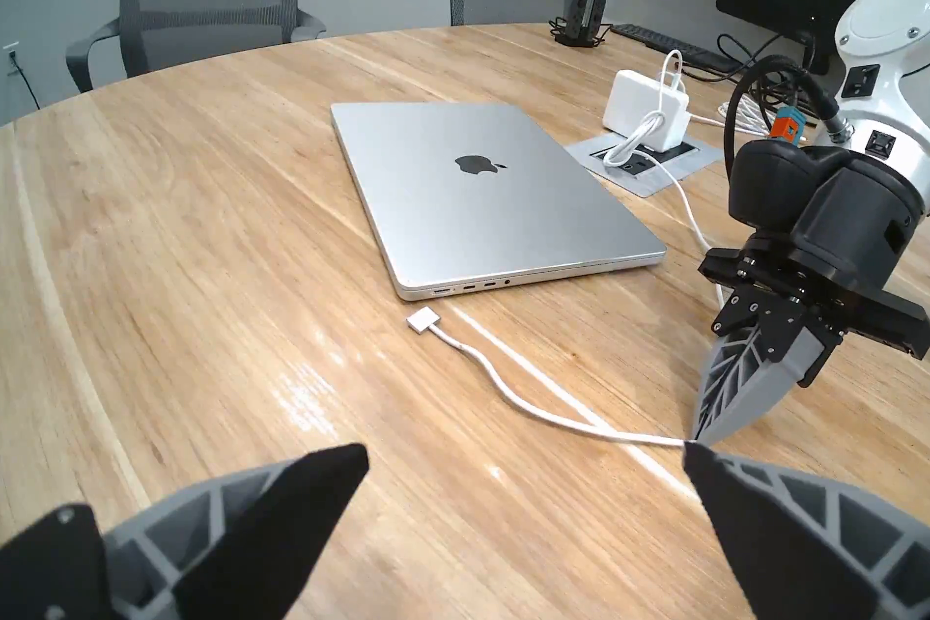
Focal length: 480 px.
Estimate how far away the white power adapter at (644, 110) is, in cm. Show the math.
Real size ≈ 10.3 cm
Endpoints: (608, 98), (687, 126)
Size in pixels = sqrt((687 - 608)^2 + (126 - 98)^2) = 84 px
Distance = focal length * real size / size in pixels = 480 * 10.3 / 84 = 58.9 cm
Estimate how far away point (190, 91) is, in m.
0.50
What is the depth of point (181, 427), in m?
0.22
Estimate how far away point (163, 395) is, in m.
0.23
